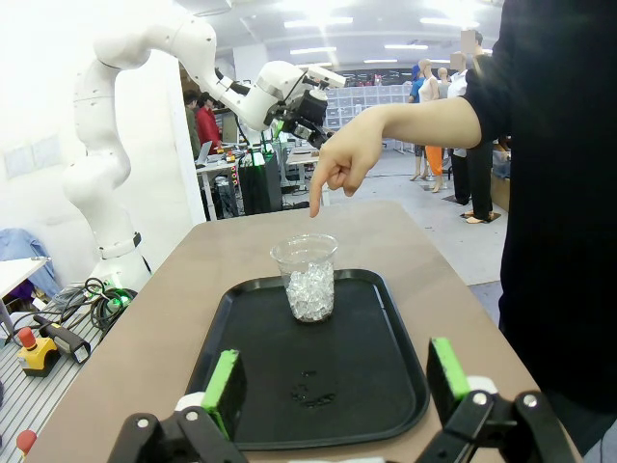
[request] Is the surface at 331,340 farther from the camera than the surface at 55,96? Write 1 for yes and 0 for no.
[reply] 0
[request] how much further is the surface at 292,43 than the surface at 347,355 from the cam
Roughly is fine.
[reply] 4.7 metres.
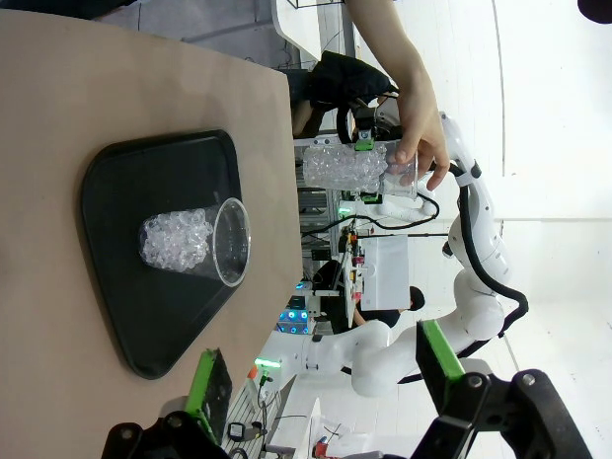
[request] Is the surface at 573,368 farther from the camera than the surface at 451,211? Write 1 for yes and 0 for no.
[reply] 0
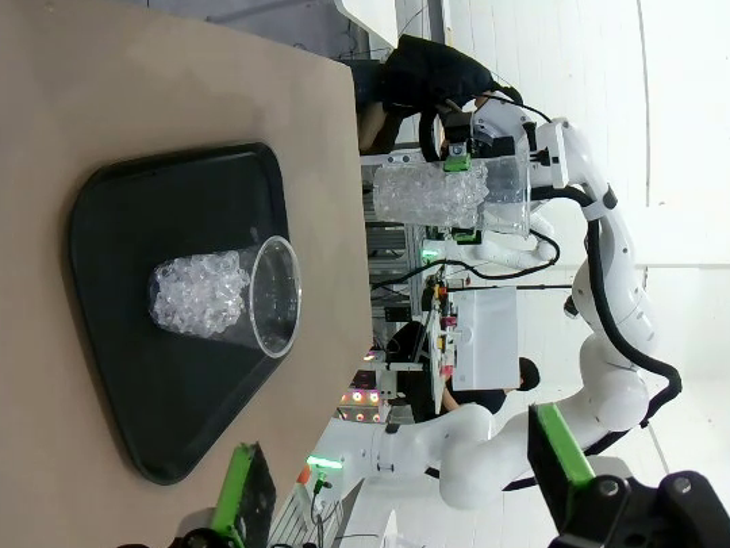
[request] Is the surface at 623,54 farther from the camera than the surface at 339,441? Write 1 for yes and 0 for no.
[reply] 1
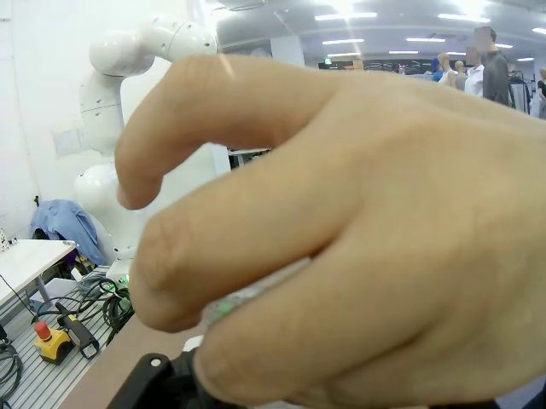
[request] Is the surface at 322,55 farther from the camera than the surface at 127,97? Write 1 for yes and 0 for no.
[reply] 1
